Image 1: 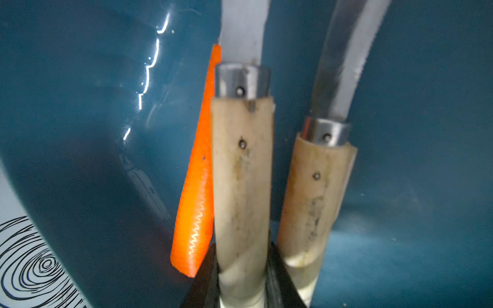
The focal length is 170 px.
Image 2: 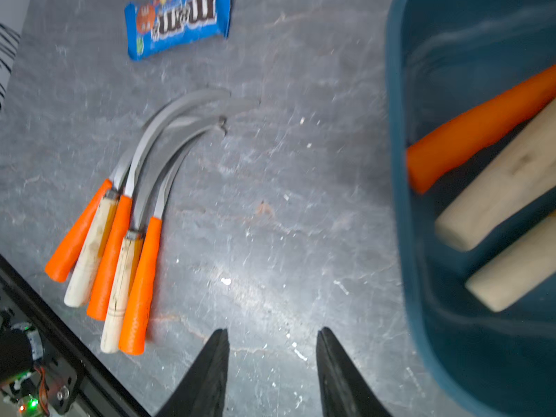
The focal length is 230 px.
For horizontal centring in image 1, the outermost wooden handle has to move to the left.
